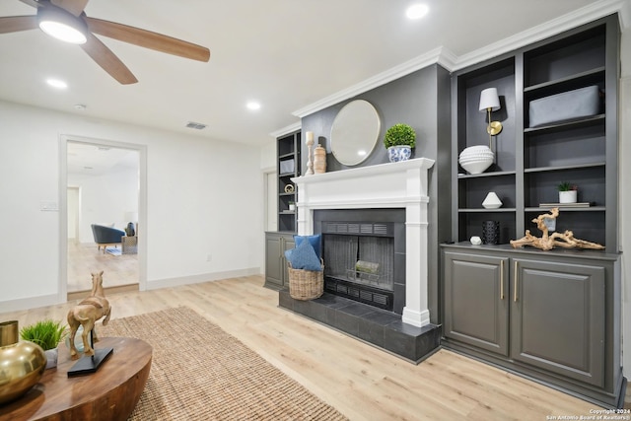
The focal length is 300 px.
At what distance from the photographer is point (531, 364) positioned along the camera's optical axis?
2148 millimetres

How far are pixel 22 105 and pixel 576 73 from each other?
5.98m

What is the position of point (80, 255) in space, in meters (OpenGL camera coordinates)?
(-6.45, -1.24, -8.29)

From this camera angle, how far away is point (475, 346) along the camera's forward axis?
2.45 metres

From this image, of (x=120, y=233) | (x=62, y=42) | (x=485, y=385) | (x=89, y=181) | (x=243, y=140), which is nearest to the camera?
(x=485, y=385)

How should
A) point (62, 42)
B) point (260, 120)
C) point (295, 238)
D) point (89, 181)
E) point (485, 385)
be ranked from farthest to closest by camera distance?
point (89, 181)
point (260, 120)
point (295, 238)
point (62, 42)
point (485, 385)

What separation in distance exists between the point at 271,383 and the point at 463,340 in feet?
5.24

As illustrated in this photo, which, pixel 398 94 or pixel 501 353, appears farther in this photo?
pixel 398 94

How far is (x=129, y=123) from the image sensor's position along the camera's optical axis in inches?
185

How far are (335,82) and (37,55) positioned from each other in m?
2.70

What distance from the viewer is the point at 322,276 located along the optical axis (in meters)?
3.52

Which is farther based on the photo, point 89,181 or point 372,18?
point 89,181

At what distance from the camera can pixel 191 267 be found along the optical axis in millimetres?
5281

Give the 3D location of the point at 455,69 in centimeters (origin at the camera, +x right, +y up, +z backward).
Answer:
(129, 130, -278)

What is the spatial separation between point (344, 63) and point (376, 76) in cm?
40

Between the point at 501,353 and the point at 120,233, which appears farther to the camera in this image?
the point at 120,233

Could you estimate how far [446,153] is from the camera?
276cm

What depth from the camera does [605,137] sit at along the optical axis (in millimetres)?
2094

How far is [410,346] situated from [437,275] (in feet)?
2.15

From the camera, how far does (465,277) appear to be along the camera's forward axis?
8.25 feet

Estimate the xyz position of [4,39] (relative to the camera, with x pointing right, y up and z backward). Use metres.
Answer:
(-2.45, 1.34, -2.38)

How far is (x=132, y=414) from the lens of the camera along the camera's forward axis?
69.5 inches

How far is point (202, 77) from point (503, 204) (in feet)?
10.3
